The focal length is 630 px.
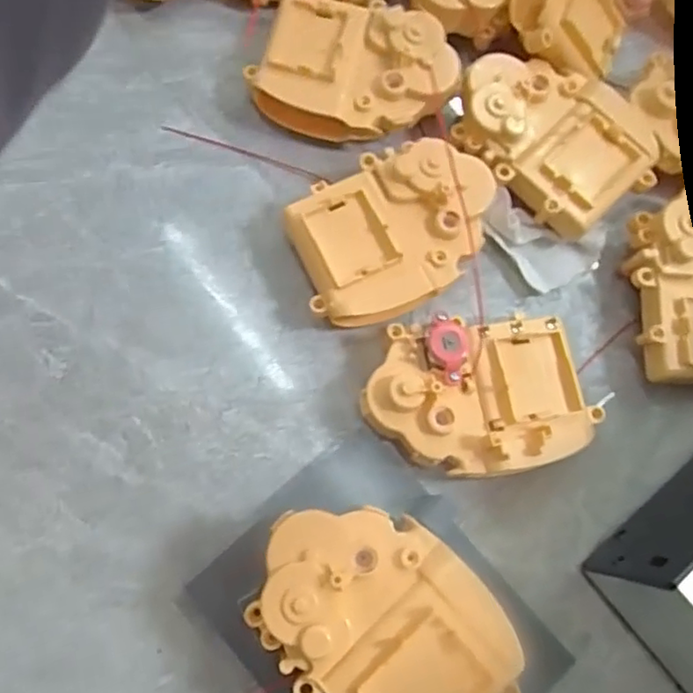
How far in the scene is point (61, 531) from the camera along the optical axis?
28.7cm

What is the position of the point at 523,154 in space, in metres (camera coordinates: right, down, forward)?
(0.088, -0.095, 0.312)

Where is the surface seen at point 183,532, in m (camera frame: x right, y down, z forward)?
(-0.075, 0.085, 0.290)

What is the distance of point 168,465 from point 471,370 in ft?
0.484

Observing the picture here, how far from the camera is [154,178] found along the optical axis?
33.0cm

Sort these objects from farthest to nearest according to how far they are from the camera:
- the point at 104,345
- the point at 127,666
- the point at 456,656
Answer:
the point at 104,345
the point at 127,666
the point at 456,656

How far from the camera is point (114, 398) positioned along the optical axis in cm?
30.2

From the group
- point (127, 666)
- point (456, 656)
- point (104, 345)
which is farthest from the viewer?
point (104, 345)

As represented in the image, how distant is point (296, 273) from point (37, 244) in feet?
0.428

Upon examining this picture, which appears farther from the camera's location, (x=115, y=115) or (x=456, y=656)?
(x=115, y=115)

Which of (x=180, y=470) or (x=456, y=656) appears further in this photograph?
(x=180, y=470)

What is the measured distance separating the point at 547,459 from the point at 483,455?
0.028 m

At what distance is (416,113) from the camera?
0.322 meters

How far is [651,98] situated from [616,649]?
27.0cm

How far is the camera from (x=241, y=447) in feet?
0.988

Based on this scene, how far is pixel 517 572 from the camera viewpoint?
0.963 feet

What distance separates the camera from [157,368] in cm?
30.7

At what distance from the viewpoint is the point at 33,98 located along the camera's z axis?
0.282 ft

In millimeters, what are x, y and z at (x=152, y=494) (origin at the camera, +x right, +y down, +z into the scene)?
(-90, 69, 292)

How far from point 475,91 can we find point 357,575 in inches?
9.14

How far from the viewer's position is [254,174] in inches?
13.12

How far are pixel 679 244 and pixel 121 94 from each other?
293mm

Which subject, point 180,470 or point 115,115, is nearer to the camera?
point 180,470
